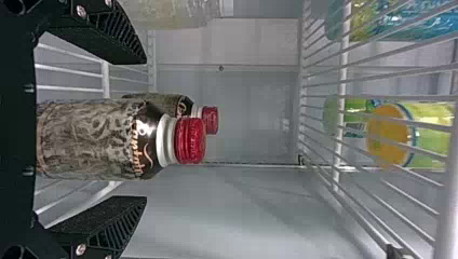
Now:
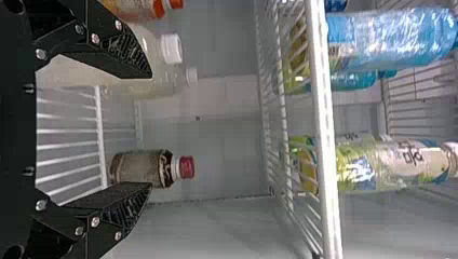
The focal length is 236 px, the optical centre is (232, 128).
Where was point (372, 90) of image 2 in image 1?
[439, 50]
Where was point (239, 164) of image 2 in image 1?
[265, 126]
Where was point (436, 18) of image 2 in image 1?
out of view
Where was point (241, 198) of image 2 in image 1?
[265, 164]
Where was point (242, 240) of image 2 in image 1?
[277, 215]
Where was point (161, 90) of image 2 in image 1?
[186, 14]
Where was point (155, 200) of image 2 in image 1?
hidden
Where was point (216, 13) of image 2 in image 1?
out of view
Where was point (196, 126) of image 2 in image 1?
[218, 77]
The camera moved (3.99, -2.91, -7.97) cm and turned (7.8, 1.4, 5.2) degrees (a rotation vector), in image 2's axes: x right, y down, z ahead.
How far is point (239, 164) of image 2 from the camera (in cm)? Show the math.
In image 1: (265, 126)
Lens distortion: small
Without the rotation = (265, 126) rotated by (-7.8, -1.4, -5.2) degrees = (261, 155)
Parallax in x = 261 - 239 = 22 px
Pixels from centre = 261 - 232 = 29 px
Depth = (focal length · move right - pixels from centre · move ahead) / parallax = (236 · 3.99 - 29 · (-7.97)) / 22 = (941.64 - (-231.13)) / 22 = 1172.77 / 22 = 53.3 cm
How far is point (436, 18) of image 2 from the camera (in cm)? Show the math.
In image 1: out of view, so can't triangulate
Depth by eye ≈ 24.0 cm
